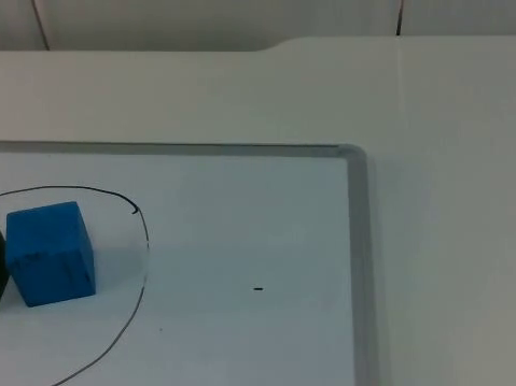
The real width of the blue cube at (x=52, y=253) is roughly 6 centimetres.
